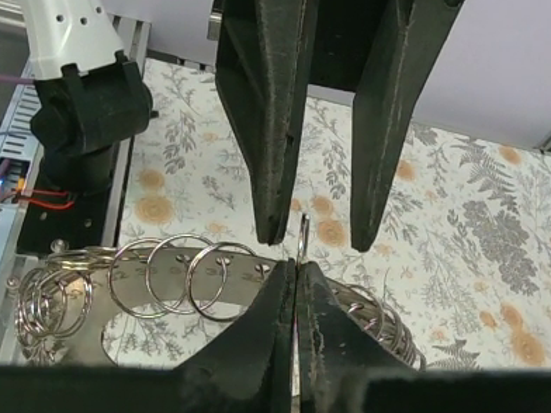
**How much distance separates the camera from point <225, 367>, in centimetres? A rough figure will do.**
8 centimetres

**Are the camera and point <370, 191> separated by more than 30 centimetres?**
no

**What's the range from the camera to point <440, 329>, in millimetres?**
598 millimetres

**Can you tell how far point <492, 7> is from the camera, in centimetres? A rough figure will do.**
77 centimetres

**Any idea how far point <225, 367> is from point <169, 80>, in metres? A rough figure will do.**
0.67 metres

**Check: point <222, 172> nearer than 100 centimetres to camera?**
yes

